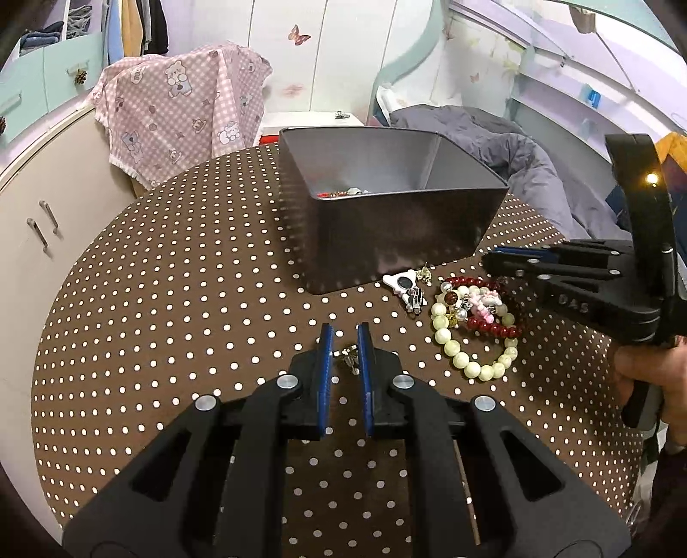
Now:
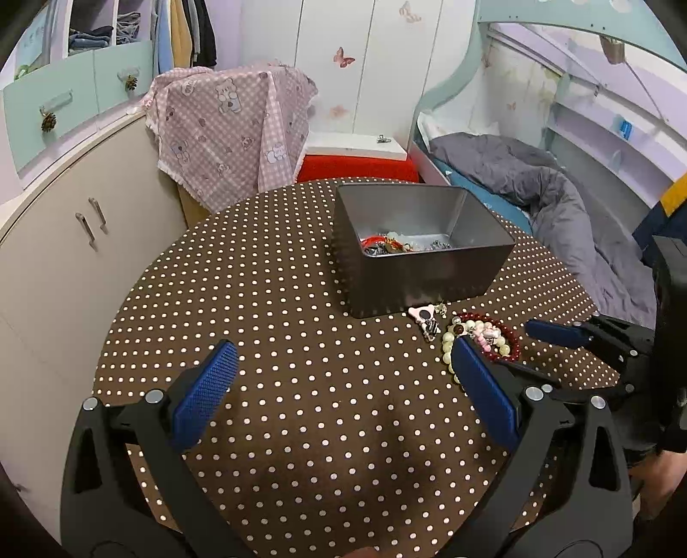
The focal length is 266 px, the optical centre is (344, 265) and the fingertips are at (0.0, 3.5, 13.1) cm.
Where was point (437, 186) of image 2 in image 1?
[403, 129]
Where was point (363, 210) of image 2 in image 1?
[316, 160]
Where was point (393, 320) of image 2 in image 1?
[364, 292]
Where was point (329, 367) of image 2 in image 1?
[283, 364]
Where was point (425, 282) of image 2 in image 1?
[401, 241]
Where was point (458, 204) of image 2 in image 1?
[432, 149]
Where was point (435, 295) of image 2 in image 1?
[414, 259]
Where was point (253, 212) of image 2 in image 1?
[192, 182]
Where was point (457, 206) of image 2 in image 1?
[431, 152]
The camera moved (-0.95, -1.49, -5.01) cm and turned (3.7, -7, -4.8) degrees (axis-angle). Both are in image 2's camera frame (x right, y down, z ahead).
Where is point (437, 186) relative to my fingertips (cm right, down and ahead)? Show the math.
Same point in image 1: (403, 129)
Lens distortion: too large to triangulate
Depth by eye ≈ 24.6 cm
Right of the camera ≈ 9.3 cm
Down from the camera ≈ -7.9 cm
From the fingertips = (right, down, depth) − fingertips = (9.3, -7.9, 24.6) − (0.0, 3.5, 13.1) = (9.3, -11.4, 11.5) cm
Between the fingers? no
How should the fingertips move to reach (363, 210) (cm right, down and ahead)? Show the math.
Same point in image 1: (316, 160)
Lens distortion: too large to triangulate
Depth by eye ≈ 24.5 cm
Right of the camera = (x − centre x) × depth ÷ focal length = (363 − 344) × 24.5 ÷ 266 = 1.8 cm
Down from the camera = (y − centre y) × depth ÷ focal length = (210 − 265) × 24.5 ÷ 266 = -5.1 cm
From the fingertips = (right, down, depth) − fingertips = (1.8, -5.1, 24.5) − (0.0, 3.5, 13.1) = (1.8, -8.6, 11.4) cm
Between the fingers? no
